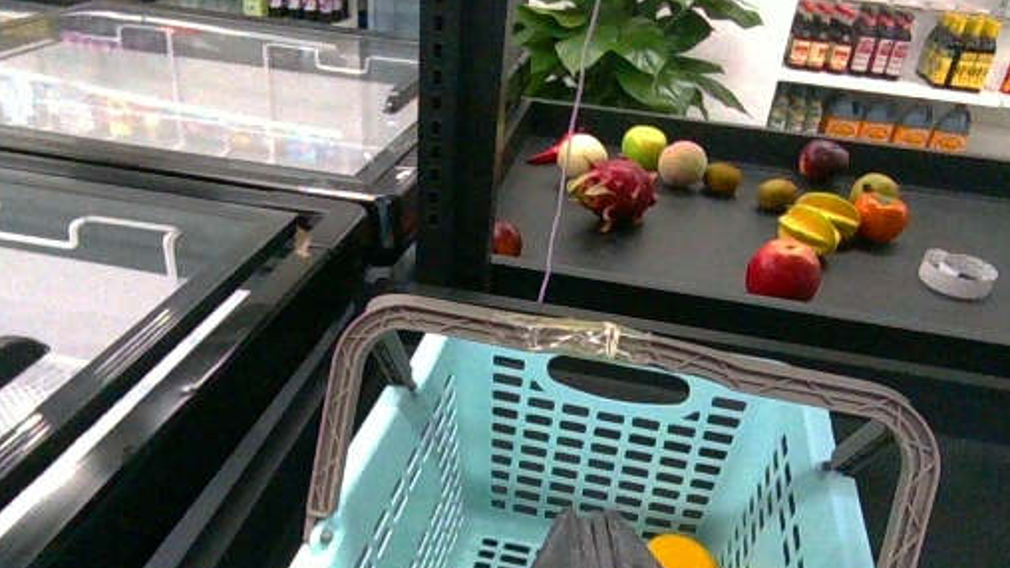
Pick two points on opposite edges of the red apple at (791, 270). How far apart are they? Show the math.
True span ≈ 9.3 cm
Endpoints: (749, 264), (820, 274)
Span in pixels = √((820 − 749)² + (274 − 264)²) = 72 px
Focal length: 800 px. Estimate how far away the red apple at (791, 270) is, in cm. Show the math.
Depth = focal length × true span ÷ span in pixels = 800 × 9.3 ÷ 72 = 103.3 cm
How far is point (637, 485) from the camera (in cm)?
64.9
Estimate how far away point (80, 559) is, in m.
0.46
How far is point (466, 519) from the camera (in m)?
0.68
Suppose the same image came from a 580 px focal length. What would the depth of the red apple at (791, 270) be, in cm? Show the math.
Depth = focal length × true span ÷ span in pixels = 580 × 9.3 ÷ 72 = 74.9 cm
